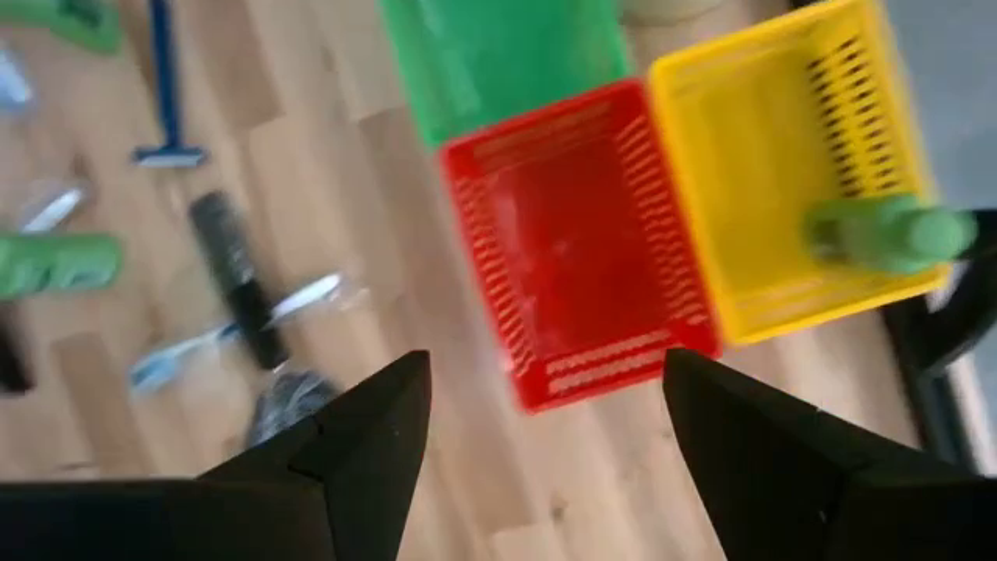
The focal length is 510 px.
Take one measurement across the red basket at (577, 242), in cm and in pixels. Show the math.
True span ≈ 15.9 cm
Edges: (536, 110), (622, 386)
Apparent span = √((622 - 536)² + (386 - 110)²) = 289 px
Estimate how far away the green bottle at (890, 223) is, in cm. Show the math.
True span ≈ 4.0 cm
Edges: (888, 194), (895, 275)
Apparent span = √((895 - 888)² + (275 - 194)²) = 81 px
Distance = focal length × true span / apparent span = 510 × 4.0 / 81 = 25.2 cm
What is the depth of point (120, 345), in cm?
35.1
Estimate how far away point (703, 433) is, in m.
0.089
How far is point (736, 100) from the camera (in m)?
0.304
